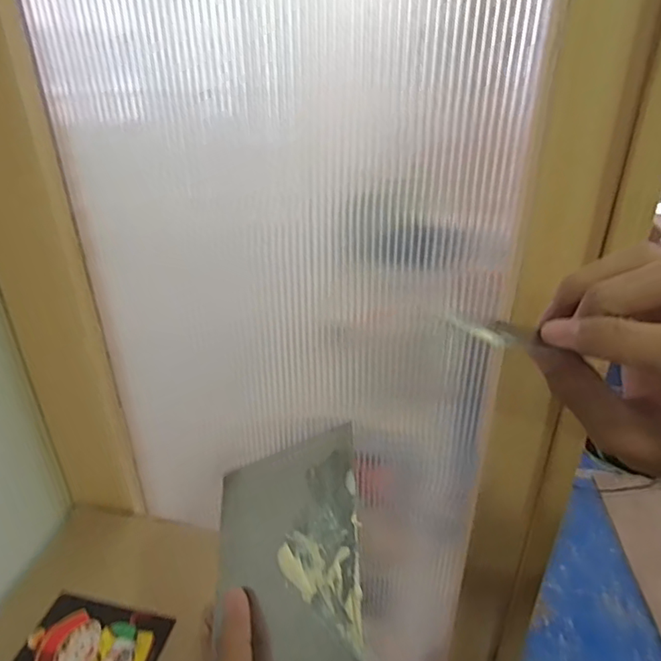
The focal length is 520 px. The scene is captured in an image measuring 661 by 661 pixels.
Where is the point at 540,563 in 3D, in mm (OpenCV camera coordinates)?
(199, 222, 502)

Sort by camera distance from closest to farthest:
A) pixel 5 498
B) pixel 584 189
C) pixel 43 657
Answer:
1. pixel 584 189
2. pixel 43 657
3. pixel 5 498

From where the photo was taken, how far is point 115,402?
54.5 cm

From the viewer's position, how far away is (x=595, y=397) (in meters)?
0.221

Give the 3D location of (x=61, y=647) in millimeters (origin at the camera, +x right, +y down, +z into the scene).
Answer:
(-245, 290, 466)

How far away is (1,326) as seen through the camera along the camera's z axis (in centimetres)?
50.2

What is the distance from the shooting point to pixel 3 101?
1.319ft

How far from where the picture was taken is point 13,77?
39.0cm

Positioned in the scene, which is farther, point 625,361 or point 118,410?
point 118,410

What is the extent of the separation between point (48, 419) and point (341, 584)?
0.424 m

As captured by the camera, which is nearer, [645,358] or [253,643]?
[645,358]

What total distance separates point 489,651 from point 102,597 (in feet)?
1.384

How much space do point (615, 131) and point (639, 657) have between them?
1.885 m

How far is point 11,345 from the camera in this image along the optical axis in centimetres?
51.2

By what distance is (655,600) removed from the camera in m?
1.784

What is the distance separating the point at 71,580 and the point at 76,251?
13.10 inches

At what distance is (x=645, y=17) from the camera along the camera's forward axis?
0.979 feet

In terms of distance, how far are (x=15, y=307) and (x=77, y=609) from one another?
11.84 inches

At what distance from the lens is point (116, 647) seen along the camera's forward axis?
18.37 inches

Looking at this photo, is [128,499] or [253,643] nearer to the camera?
[253,643]

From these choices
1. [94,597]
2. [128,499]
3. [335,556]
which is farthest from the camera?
[128,499]

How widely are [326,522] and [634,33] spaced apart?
12.88 inches

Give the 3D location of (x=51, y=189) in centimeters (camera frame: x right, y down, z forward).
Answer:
(-23.7, -12.0, 43.7)
